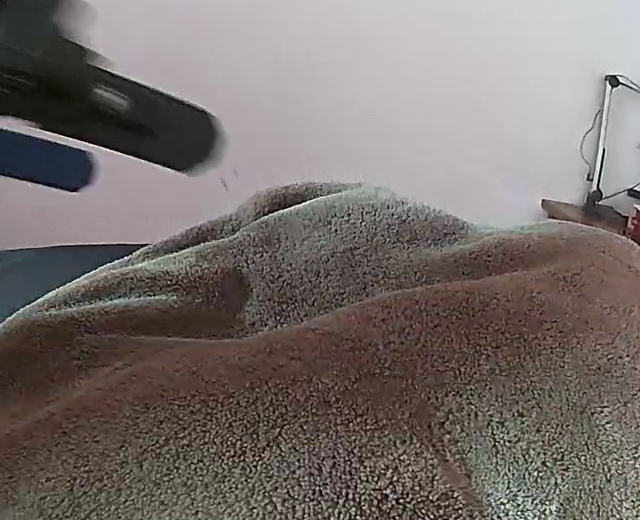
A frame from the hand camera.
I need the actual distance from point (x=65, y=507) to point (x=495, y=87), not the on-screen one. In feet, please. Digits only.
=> 5.3
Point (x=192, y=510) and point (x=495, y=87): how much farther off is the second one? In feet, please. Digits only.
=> 4.6
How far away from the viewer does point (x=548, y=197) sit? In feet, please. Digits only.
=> 5.2
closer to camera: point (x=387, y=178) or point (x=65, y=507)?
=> point (x=65, y=507)
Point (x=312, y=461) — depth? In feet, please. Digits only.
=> 0.4
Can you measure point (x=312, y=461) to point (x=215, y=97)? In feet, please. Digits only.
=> 5.2
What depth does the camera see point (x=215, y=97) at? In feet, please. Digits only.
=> 5.1
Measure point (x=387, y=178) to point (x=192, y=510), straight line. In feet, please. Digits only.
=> 5.1
